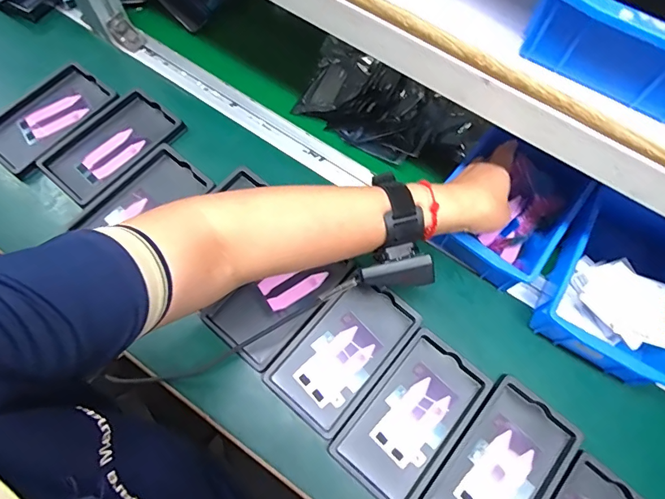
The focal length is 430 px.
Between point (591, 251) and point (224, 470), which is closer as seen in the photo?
point (591, 251)

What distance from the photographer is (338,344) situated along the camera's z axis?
466 mm

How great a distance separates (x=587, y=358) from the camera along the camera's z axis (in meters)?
0.457

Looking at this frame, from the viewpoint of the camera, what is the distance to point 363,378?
17.89 inches

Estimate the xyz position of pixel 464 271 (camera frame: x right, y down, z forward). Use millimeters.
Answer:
(150, 25, 494)

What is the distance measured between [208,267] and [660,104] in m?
0.337

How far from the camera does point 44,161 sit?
1.725 ft

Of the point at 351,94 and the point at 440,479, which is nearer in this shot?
the point at 440,479

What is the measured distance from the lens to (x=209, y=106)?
0.578 meters

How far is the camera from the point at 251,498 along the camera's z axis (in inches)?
21.18

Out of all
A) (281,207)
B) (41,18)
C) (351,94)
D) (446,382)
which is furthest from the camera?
(41,18)

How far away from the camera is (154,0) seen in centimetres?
61.8

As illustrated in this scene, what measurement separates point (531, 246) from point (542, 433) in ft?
0.665

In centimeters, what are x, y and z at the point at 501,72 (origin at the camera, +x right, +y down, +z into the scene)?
(12.7, -13.3, 32.6)

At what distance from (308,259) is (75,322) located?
184 millimetres

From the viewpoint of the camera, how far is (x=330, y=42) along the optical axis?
60.1 centimetres

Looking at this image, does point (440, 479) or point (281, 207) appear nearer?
point (281, 207)

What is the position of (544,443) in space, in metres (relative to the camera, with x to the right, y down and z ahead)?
(0.214, 0.196, 0.437)

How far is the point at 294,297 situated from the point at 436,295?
0.158 meters

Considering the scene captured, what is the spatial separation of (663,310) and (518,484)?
22.7 cm

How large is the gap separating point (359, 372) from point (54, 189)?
1.367 feet

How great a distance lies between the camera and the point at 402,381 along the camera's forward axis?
0.453 m

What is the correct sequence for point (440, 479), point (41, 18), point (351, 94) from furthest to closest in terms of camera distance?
point (41, 18) → point (351, 94) → point (440, 479)
